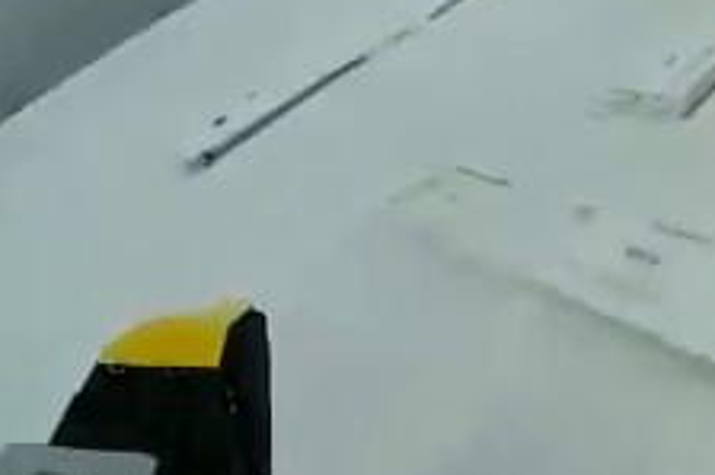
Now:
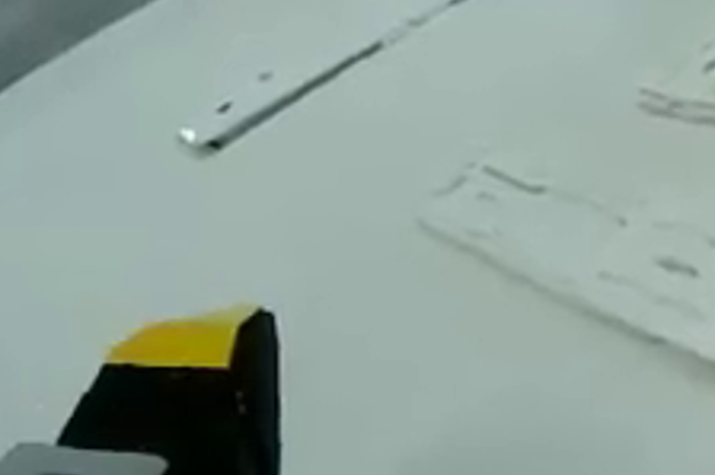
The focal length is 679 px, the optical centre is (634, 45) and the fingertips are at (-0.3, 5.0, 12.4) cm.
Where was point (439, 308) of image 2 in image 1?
[411, 301]
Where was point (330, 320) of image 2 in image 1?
[320, 324]
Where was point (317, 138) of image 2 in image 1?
[303, 149]
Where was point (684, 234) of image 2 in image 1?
[643, 226]
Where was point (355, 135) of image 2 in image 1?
[339, 144]
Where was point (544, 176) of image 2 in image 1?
[508, 173]
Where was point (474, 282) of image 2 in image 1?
[444, 276]
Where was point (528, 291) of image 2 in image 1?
[500, 288]
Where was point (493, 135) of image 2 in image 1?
[467, 138]
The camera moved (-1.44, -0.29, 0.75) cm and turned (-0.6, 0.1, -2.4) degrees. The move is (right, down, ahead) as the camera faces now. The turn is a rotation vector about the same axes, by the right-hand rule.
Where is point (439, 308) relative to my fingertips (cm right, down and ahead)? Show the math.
Match in image 1: (411, 301)
Lens distortion: too large to triangulate
Depth by eye ≈ 18.0 cm
Right of the camera ≈ -5.7 cm
Down from the camera ≈ 7.6 cm
From the fingertips = (right, down, depth) - fingertips = (-5.7, 7.6, 18.0) - (-0.3, 5.0, 12.4) = (-5.4, 2.6, 5.6) cm
Between the fingers? no
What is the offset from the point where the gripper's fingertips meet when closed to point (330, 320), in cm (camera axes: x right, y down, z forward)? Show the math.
Match in image 1: (320, 324)
Lens distortion: too large to triangulate
Depth by eye ≈ 18.1 cm
Right of the camera ≈ -9.4 cm
Down from the camera ≈ 8.5 cm
From the fingertips = (right, down, depth) - fingertips = (-9.4, 8.5, 18.1) - (-0.3, 5.0, 12.4) = (-9.1, 3.5, 5.7) cm
Between the fingers? no
